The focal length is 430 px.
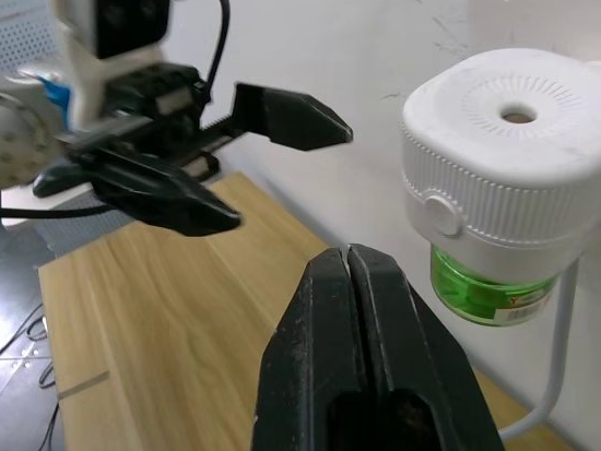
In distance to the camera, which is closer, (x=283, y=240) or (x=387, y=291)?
(x=387, y=291)

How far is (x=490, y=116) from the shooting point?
0.382 feet

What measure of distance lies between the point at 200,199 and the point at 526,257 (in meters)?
0.104

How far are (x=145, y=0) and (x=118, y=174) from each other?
0.076 metres

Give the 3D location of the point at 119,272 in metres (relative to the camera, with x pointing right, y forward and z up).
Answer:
(-0.216, 0.514, -0.056)

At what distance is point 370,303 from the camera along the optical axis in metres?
0.072

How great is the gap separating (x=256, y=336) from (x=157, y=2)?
291 mm

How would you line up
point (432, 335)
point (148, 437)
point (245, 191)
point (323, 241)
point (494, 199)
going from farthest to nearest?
point (245, 191) → point (323, 241) → point (148, 437) → point (494, 199) → point (432, 335)

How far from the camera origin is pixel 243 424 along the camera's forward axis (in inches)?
12.98

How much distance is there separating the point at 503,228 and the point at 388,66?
181mm

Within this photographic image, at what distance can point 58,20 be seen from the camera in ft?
0.585

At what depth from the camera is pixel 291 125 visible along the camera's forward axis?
20.9cm

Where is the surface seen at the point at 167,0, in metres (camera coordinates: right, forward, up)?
(-0.059, 0.185, 0.099)

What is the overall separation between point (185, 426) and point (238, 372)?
0.188 feet

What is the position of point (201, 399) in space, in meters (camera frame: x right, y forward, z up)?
(-0.081, 0.356, -0.143)

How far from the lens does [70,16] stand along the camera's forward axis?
0.174 m

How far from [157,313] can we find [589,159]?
423 mm

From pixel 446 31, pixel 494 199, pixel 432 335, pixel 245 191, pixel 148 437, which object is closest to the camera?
pixel 432 335

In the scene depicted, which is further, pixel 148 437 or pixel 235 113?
pixel 148 437

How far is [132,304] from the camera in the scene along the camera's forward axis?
466mm

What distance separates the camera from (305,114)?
201mm

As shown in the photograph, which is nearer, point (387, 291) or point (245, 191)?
point (387, 291)

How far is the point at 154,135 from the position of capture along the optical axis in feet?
0.659
